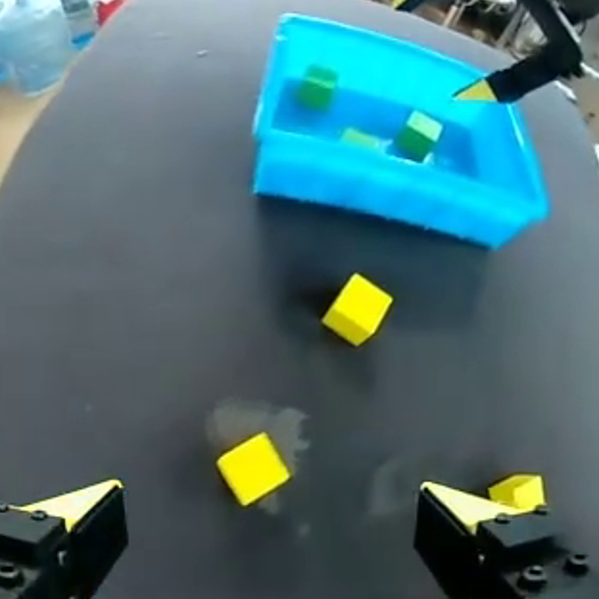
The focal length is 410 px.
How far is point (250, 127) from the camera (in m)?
0.314
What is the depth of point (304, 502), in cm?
24.4
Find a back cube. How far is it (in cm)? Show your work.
Position in the image: (252, 471)
Endpoints: (226, 486), (279, 453)
Size in the image = √((279 − 226)² + (486 − 453)²) = 62 px
Physical size ≈ 3.5 cm
Distance from the camera = focal length × physical size ÷ size in the image = 410 × 3.5 ÷ 62 = 23.1 cm
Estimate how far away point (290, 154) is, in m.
0.242
